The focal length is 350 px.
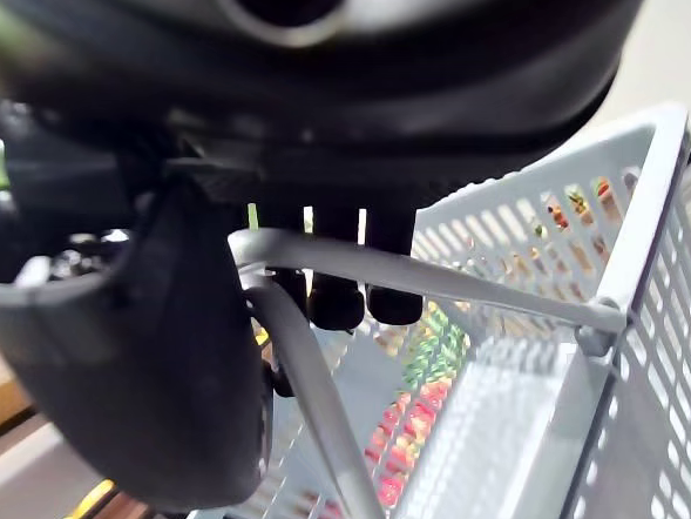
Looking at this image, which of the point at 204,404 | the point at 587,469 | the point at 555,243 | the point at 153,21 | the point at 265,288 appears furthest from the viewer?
the point at 555,243

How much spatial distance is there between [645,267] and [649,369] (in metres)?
0.051

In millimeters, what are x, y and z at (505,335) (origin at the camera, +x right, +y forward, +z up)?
(156, 350, -74)

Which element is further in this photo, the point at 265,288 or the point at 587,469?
the point at 587,469

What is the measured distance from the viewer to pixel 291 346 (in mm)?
88

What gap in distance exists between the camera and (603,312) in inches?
5.94

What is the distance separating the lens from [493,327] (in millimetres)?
356

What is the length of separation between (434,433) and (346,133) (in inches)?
14.41

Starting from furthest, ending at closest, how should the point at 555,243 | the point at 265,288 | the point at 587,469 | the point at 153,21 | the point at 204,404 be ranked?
1. the point at 555,243
2. the point at 587,469
3. the point at 265,288
4. the point at 204,404
5. the point at 153,21

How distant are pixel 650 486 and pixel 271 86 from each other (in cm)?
25.8

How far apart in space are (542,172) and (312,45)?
24.8cm

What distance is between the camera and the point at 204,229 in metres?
0.058

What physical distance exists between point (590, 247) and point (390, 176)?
0.257m

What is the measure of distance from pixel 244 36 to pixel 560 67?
0.145ft

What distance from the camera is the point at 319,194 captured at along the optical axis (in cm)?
6.7

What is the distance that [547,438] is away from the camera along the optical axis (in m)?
0.152

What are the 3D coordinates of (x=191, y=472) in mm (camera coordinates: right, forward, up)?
(-29, 67, -40)

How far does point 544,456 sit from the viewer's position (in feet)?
0.492

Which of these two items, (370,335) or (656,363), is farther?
(370,335)

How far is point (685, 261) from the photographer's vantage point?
0.195 meters

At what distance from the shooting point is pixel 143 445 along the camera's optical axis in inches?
2.38

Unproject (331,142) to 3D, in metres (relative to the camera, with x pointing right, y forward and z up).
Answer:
(-0.002, 0.055, 0.018)

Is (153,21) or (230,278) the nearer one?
(153,21)
